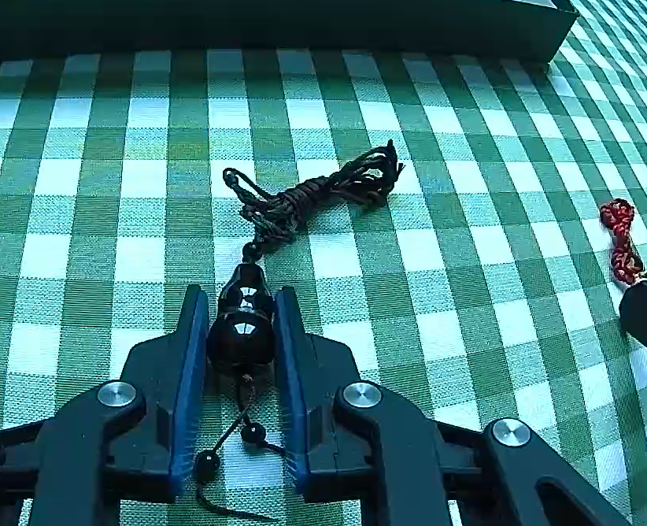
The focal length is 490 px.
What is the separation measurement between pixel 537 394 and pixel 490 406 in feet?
0.061

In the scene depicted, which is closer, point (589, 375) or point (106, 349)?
point (106, 349)

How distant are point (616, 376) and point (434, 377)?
7.6 cm

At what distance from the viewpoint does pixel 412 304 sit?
0.472 feet

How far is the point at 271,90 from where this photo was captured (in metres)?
0.171

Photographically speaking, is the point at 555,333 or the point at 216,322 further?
the point at 555,333

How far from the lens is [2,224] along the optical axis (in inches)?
4.85

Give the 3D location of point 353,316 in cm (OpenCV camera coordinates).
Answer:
(0.9, 1.5, 13.8)

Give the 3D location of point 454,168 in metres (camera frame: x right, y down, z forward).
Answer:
(0.049, -0.033, 0.173)

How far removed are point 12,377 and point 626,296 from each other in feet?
0.648

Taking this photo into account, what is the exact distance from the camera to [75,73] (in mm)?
155

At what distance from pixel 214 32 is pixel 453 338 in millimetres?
141

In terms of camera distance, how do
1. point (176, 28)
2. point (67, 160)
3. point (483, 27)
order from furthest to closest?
1. point (483, 27)
2. point (176, 28)
3. point (67, 160)

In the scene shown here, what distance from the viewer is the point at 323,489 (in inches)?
2.87

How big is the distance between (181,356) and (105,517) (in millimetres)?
41

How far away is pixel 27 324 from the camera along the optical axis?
0.113 metres

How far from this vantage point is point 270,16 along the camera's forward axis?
16.8 cm

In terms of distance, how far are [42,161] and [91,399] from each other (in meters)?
0.098

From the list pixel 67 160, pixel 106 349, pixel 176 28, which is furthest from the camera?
pixel 176 28

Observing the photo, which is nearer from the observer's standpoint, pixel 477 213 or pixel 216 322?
pixel 216 322

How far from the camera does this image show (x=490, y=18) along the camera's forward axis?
19.0cm

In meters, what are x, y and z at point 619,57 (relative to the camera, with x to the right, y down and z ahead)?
(0.205, -0.123, 0.259)

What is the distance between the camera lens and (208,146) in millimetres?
154
